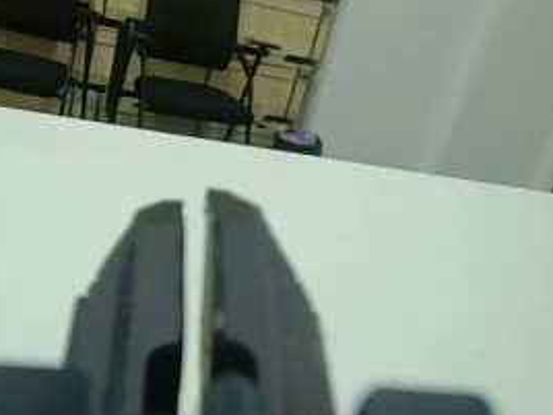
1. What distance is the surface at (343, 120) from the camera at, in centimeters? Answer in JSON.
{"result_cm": 298}
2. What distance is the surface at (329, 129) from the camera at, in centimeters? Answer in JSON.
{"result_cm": 300}
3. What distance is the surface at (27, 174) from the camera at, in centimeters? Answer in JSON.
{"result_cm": 43}
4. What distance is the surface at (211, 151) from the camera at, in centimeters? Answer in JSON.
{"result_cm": 61}
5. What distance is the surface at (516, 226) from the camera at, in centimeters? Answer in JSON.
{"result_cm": 61}
